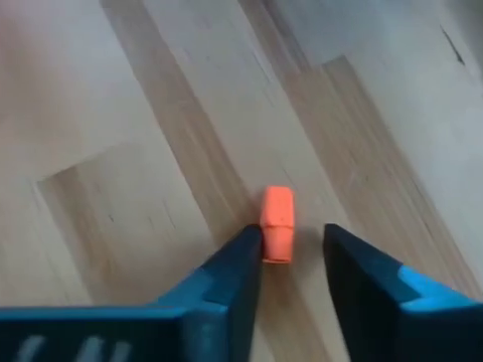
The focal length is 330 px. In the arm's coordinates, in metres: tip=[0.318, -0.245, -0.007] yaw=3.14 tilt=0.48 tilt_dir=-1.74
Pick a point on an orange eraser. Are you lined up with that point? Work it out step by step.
Orange eraser: at (278, 221)
Spot straight below the gripper: (296, 236)
Gap right in the picture ≈ -0.007 m
Gap up in the picture ≈ 0.005 m
Picture right, in the arm's axes = (cos(yaw), sin(yaw)) = (cos(3.14), sin(3.14)) = (-1.000, 0.002)
Picture up, in the arm's axes = (-sin(yaw), cos(yaw)) = (-0.002, -1.000)
Move = gap right × picture right + gap up × picture up = -0.007 × (-1.000, 0.002) + 0.005 × (-0.002, -1.000) = (0.007, -0.005) m
New position = tip + move = (0.318, -0.245) + (0.007, -0.005) = (0.325, -0.250) m
Distance to move = √(0.007² + (-0.005)²) = 0.009 m
Lined up (within 0.02 m)? 0.009 < 0.02, so yes
